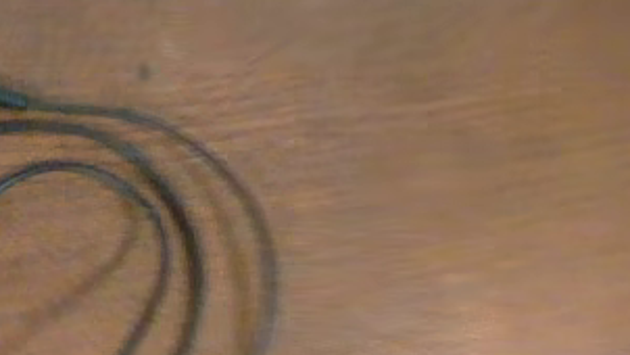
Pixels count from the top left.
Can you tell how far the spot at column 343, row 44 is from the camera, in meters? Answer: Roughly 0.34 m.
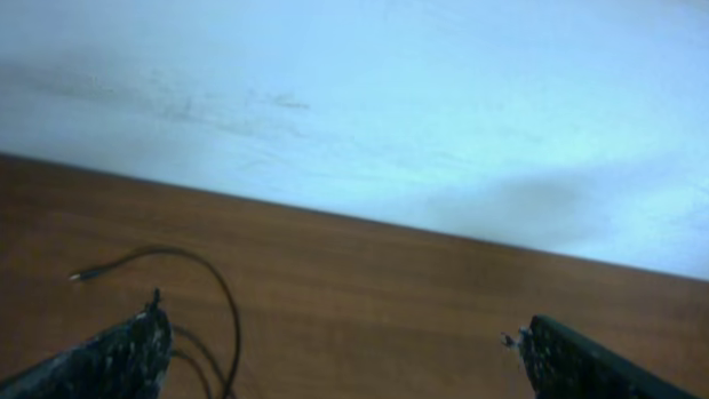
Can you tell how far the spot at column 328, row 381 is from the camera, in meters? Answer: Roughly 0.39 m.
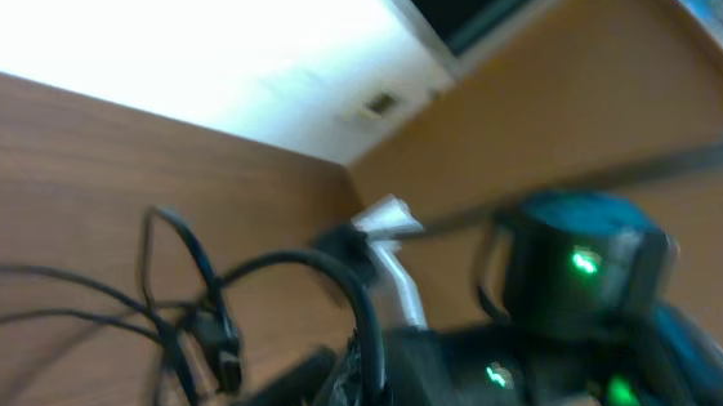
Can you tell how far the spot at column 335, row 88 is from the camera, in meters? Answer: Roughly 0.82 m.
